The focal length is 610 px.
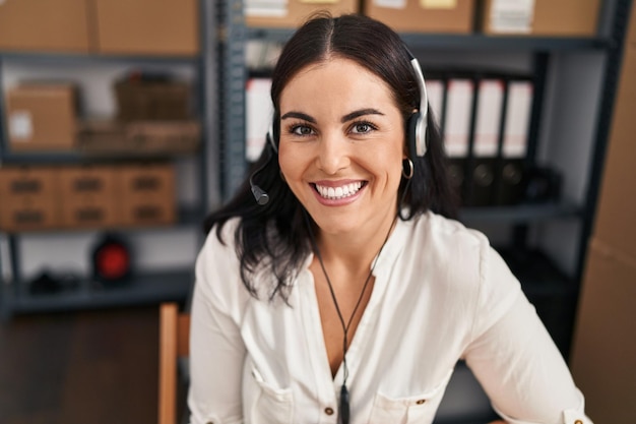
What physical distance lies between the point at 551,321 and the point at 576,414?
1.16 metres

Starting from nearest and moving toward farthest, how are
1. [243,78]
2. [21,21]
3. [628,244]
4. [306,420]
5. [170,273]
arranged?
[306,420]
[628,244]
[243,78]
[21,21]
[170,273]

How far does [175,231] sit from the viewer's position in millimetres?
3201

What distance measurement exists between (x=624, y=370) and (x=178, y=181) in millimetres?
2338

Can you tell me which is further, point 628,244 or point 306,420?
point 628,244

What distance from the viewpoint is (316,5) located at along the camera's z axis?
1.72 m

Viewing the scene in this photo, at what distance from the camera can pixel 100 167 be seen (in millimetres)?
2742

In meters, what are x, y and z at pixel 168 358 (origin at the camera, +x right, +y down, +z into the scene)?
(-0.29, 0.29, 1.20)

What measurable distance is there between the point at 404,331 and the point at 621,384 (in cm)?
51

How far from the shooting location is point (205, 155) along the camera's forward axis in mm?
2928

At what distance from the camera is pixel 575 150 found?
7.54 ft

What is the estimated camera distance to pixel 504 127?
200 cm

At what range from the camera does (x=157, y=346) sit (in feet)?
8.74

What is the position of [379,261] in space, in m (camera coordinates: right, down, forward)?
(0.11, 0.09, 1.14)

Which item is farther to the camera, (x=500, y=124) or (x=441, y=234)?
(x=500, y=124)

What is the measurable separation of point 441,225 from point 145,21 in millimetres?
1871

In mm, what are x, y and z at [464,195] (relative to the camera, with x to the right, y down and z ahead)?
(493, -55, 2064)

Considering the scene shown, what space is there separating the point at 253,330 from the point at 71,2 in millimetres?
1916

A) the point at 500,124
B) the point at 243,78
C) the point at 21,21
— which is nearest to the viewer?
the point at 243,78

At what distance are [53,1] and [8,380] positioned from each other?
4.94 ft

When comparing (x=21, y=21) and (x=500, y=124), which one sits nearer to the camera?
(x=500, y=124)

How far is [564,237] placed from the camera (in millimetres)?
2404

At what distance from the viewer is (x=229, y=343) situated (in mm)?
1165
